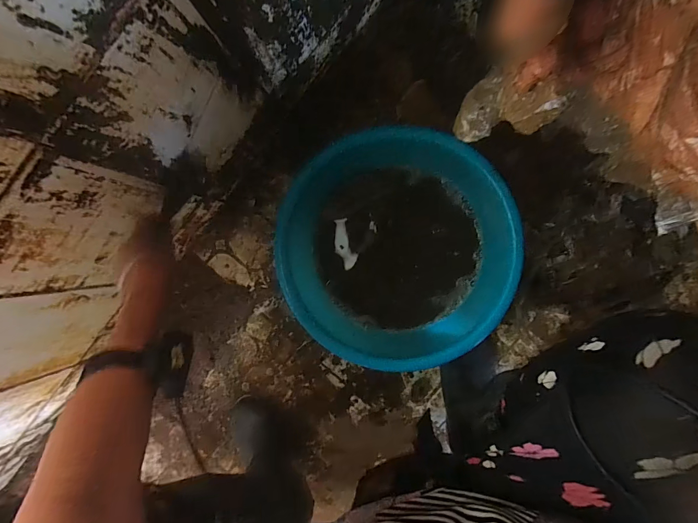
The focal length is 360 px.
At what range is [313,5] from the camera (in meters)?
0.533

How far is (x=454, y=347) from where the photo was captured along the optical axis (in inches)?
21.59

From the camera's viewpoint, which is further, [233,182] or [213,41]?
[233,182]

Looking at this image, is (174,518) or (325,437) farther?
(325,437)

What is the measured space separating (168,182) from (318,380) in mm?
438

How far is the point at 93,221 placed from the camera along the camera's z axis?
46.2 centimetres

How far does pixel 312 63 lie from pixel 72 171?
426 mm

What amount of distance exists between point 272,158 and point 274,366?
410 millimetres

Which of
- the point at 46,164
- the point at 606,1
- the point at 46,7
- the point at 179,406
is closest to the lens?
the point at 606,1

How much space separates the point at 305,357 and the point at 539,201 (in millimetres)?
519

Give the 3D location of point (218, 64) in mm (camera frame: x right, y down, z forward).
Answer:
(-167, -252, 458)

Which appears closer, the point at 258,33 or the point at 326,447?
the point at 258,33

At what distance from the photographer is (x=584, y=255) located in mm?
554

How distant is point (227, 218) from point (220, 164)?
0.137m

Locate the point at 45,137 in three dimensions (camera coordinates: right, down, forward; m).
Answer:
(-0.289, -0.119, 0.342)

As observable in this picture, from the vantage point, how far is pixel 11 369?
53.3 cm

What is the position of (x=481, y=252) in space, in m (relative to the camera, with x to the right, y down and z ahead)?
(0.232, -0.015, 0.627)

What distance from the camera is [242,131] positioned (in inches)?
23.99

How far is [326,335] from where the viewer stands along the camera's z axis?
56.4cm

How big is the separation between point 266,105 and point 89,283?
0.418 metres

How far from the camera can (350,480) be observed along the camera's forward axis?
68.8 centimetres

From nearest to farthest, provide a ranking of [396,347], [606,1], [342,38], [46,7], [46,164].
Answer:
[606,1], [46,7], [46,164], [396,347], [342,38]

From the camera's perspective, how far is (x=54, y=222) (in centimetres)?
41.3
